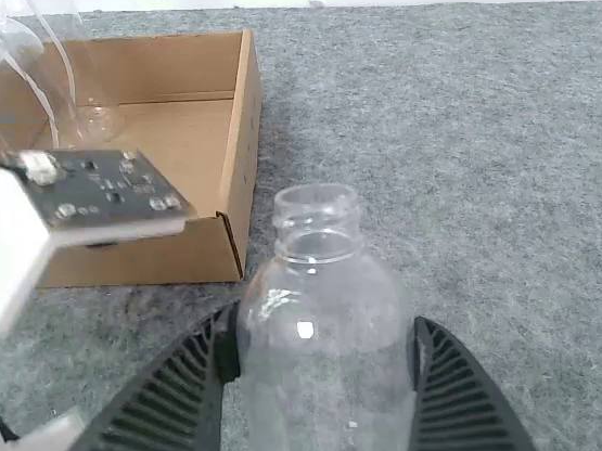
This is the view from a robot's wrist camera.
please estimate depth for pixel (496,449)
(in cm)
8.0
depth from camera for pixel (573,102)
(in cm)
31.5
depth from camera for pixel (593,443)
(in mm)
181
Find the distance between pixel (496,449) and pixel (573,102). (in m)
0.300
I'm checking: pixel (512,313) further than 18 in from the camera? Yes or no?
no
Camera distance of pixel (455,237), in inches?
9.9
